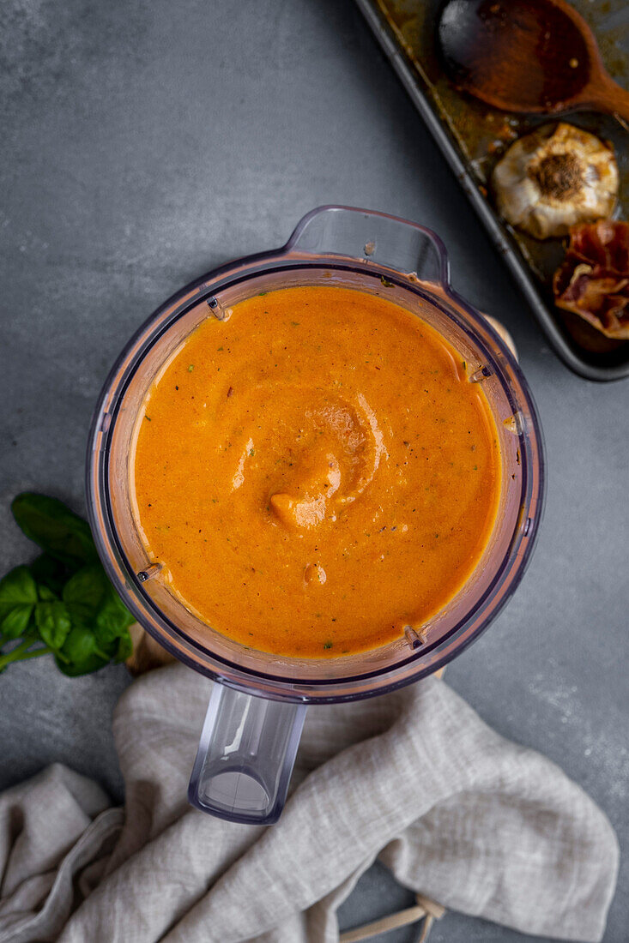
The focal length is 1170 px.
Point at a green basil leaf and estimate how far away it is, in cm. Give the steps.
Pixel: (55, 528)
Edges: (15, 498), (94, 560)
Size in the image = √((94 - 15)² + (560 - 498)²) = 100 px
True size ≈ 4.6 cm
Distance from the camera = focal length · true size / size in the image = 1170 · 4.6 / 100 = 53.8 cm
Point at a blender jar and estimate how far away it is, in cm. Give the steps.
Pixel: (252, 673)
Edges: (224, 814), (384, 216)
Size in the image = √((384 - 224)² + (814 - 216)²) = 619 px
True size ≈ 24.5 cm
Distance from the camera = focal length · true size / size in the image = 1170 · 24.5 / 619 = 46.3 cm
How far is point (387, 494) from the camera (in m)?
0.446
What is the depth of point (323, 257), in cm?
46.0
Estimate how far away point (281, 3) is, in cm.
55.1
